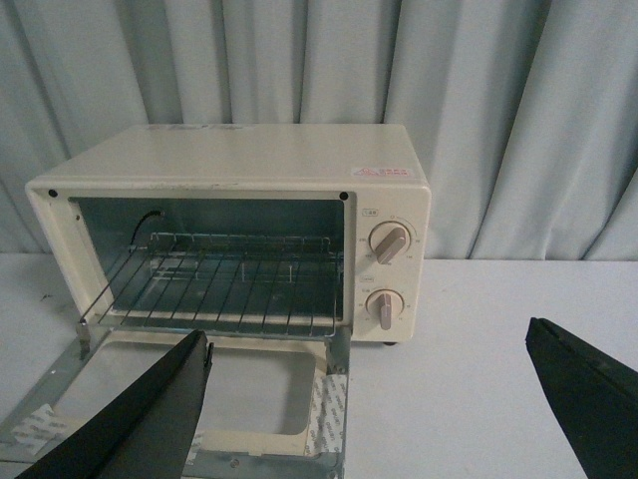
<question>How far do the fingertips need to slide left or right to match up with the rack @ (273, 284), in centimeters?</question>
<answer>6.4cm to the left</answer>
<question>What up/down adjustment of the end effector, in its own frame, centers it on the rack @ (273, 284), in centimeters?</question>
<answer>21.3cm down</answer>
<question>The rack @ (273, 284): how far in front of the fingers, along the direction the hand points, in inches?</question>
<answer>12.4in</answer>
